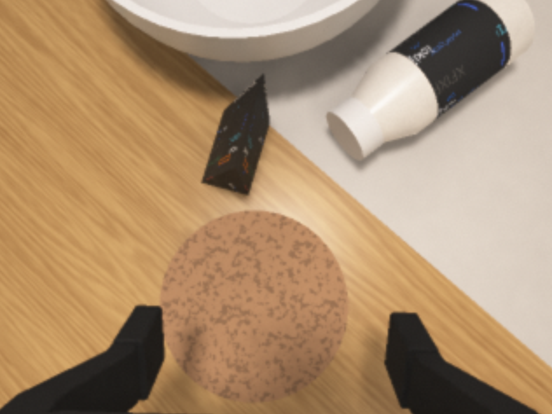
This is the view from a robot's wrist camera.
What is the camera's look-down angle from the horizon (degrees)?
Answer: 79
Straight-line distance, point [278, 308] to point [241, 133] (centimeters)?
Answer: 9
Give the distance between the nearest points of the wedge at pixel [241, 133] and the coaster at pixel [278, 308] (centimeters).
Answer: 1
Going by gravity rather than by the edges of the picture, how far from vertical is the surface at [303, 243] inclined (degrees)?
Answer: 90
